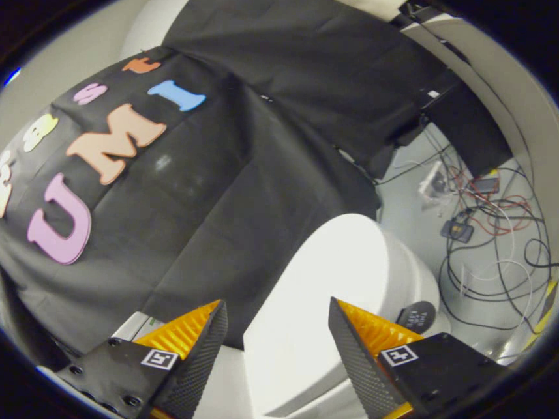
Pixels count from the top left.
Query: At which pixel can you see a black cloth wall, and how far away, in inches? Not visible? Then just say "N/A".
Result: 249,148, 32.6 inches
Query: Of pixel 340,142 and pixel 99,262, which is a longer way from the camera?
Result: Pixel 340,142.
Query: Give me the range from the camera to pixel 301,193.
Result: Roughly 33.5 inches.
